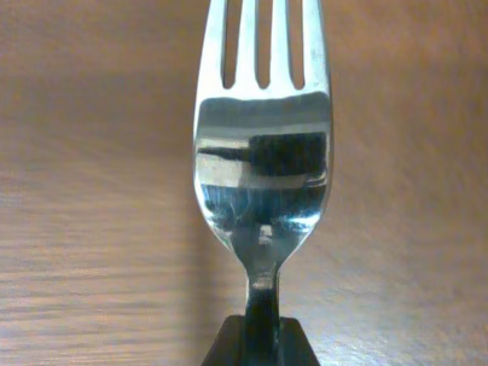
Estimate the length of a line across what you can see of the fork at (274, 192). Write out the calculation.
True size ≈ 2.5 cm
Endpoints: (196, 192), (327, 192)
Size in the image = 327 - 196 = 131 px
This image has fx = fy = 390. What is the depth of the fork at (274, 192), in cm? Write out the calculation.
Distance from the camera = focal length · true size / size in the image = 390 · 2.5 / 131 = 7.4 cm
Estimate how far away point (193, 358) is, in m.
0.151
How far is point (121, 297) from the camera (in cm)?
14.8
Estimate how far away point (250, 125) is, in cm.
7.2
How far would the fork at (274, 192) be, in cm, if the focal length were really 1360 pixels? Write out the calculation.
Distance from the camera = focal length · true size / size in the image = 1360 · 2.5 / 131 = 26.0 cm
